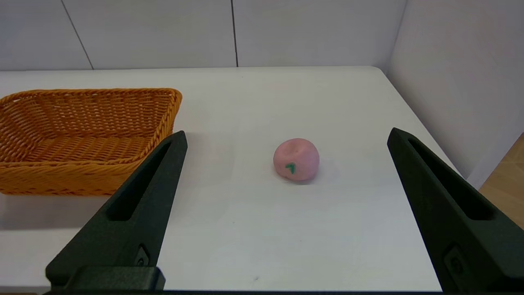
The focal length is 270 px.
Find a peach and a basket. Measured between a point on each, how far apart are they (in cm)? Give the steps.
Peach: pixel (296, 159), depth: about 34.8 cm
Basket: pixel (82, 135), depth: about 46.2 cm
Difference across the image: about 35.9 cm
Depth difference = 46.2 - 34.8 = 11.4 cm
Distance = sqrt(difference across the image^2 + depth difference^2) = sqrt(35.9^2 + 11.4^2) = 37.7 cm
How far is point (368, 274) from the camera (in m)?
0.277
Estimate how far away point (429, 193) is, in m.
0.088
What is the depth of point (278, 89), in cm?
57.1
